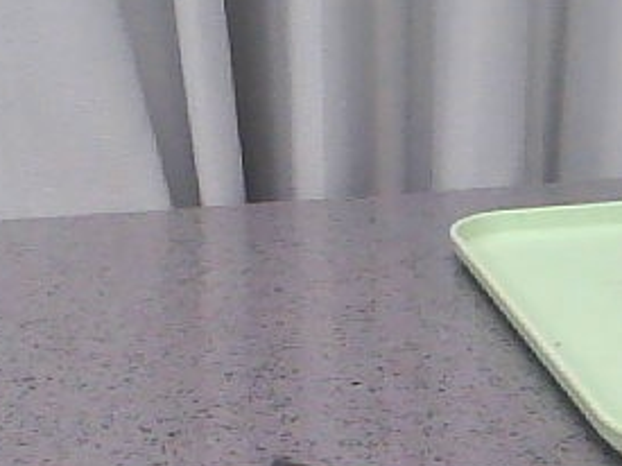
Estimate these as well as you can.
Q: checking depth order, pixel (541,392) or pixel (66,14) nearer the camera?
A: pixel (541,392)
Q: How far away from the viewer does pixel (157,216) sit?
A: 63.9 cm
Q: Determine the distance from pixel (514,240) to pixel (93,186).
A: 24.6 cm
Q: Which has more distance from the camera: pixel (93,186) or pixel (514,240)?
A: pixel (93,186)
Q: I'd like to know which is nearer the camera: pixel (152,356) or pixel (462,161).
A: pixel (152,356)
